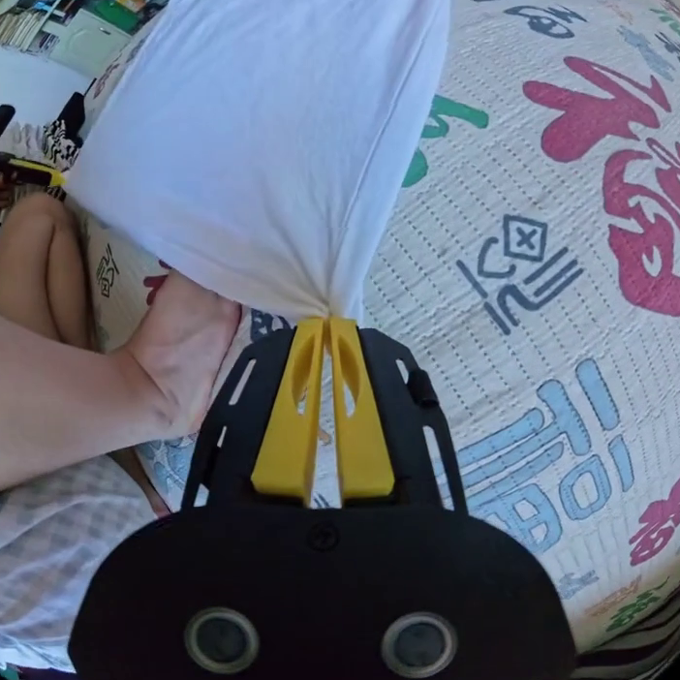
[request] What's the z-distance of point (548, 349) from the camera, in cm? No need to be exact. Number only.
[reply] 13
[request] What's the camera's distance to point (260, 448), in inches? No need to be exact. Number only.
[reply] 3
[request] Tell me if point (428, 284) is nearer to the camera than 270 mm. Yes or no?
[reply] yes
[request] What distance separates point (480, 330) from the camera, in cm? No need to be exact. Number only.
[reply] 14
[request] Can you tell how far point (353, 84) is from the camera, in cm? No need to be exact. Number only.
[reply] 15
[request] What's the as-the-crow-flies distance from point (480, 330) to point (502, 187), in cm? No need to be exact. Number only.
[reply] 9
